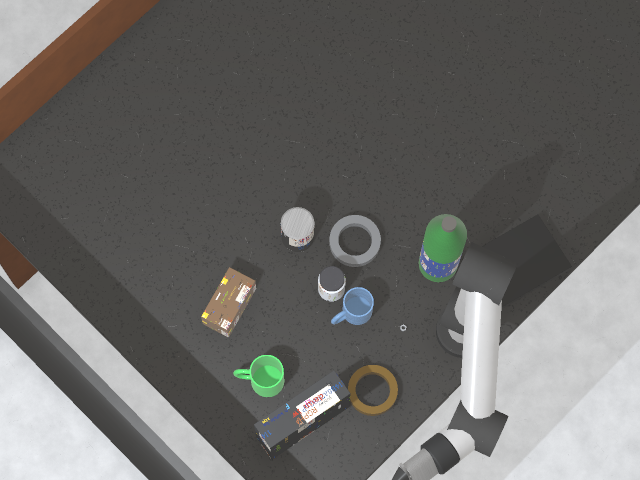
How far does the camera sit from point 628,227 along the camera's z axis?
15.596 ft

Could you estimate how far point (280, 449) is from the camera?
3.59 meters

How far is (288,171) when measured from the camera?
12.553ft

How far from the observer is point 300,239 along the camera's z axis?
367.3cm

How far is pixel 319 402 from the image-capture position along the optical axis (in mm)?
3515

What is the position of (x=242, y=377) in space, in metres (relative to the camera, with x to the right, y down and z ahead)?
(-0.169, 0.300, 3.661)

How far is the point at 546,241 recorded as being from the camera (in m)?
3.76

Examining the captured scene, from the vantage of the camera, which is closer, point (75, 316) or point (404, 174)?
point (404, 174)

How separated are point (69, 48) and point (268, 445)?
1000 mm

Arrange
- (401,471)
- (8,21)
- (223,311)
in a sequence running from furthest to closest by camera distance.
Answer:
(8,21) > (223,311) > (401,471)

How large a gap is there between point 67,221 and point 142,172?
0.20 metres

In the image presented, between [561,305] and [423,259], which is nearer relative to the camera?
[423,259]

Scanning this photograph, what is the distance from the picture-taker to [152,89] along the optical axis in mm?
3880

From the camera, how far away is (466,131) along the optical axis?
3.86 meters

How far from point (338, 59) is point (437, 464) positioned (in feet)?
3.51

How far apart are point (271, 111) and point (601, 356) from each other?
4.387 feet

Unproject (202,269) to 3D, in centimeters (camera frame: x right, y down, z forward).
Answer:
(-26.3, 6.6, 376.0)
